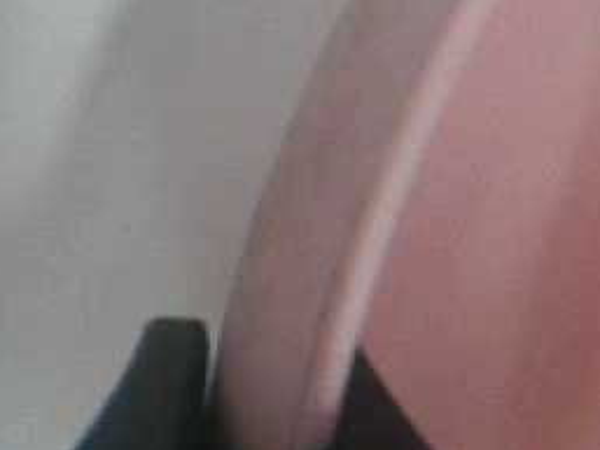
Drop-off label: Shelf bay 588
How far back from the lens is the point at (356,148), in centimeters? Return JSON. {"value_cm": 9.3}
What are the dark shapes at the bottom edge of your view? They look like the fingers of my gripper.
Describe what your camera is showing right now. I have a blurry close-up of something pinkish-red with a curved, paler rim running from the bottom up towards the upper right. A plain grey surface fills the left side. Two dark shapes at the bottom, probably my gripper's fingers, sit on either side of the rim.
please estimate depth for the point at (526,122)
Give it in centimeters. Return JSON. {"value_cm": 14.0}
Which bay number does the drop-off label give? Bay 588
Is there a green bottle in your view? No, I don't see a green bottle.
